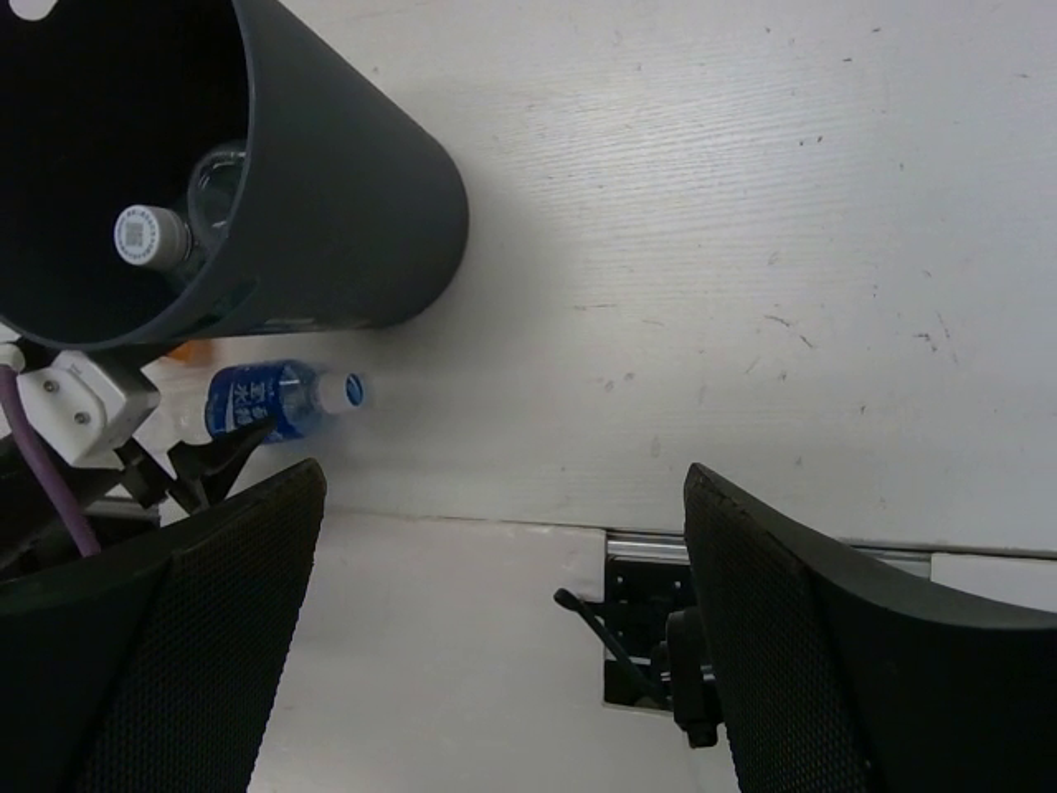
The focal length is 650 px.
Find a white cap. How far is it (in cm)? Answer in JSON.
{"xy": [152, 235], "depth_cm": 31.5}
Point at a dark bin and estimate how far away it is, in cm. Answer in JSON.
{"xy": [119, 90], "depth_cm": 34.3}
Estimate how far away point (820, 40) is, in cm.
39.3
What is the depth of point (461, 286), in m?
0.48
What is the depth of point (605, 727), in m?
0.47
